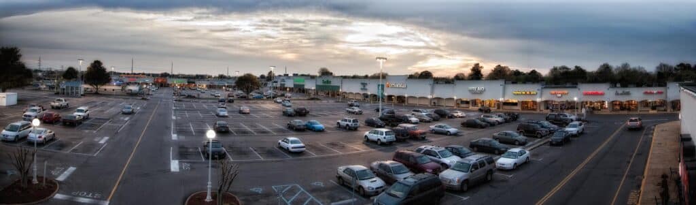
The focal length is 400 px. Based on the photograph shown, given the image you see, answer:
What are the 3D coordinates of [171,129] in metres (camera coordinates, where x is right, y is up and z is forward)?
(-16.79, -2.59, 38.50)

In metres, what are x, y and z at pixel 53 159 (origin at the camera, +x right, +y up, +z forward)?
(-16.86, -3.27, 23.14)

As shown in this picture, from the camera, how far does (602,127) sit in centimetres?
4741

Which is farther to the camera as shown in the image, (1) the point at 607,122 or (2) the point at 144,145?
(1) the point at 607,122

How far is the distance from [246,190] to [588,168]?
784 inches

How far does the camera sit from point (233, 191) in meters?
18.6

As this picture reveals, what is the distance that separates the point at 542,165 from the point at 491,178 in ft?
20.5

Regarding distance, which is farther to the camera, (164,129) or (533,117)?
(533,117)

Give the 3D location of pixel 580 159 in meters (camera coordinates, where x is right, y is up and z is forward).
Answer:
(15.63, -3.85, 27.23)

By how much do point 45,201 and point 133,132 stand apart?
2100 centimetres

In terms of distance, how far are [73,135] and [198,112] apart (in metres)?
26.4

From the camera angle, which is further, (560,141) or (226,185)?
(560,141)

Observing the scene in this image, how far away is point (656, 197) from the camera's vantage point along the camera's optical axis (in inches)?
693

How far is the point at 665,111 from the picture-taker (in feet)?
228

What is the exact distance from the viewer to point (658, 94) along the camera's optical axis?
6950cm

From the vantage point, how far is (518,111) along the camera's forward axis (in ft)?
249

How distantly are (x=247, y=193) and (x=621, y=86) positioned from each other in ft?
250

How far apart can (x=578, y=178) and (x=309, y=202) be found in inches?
579

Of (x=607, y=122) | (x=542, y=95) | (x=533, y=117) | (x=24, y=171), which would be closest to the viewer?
(x=24, y=171)

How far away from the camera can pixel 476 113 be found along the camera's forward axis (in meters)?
69.8

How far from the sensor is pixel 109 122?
42.1 m

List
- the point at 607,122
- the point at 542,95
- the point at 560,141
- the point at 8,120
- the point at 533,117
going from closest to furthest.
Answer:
the point at 560,141 < the point at 8,120 < the point at 607,122 < the point at 533,117 < the point at 542,95

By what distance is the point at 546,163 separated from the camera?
2627 centimetres
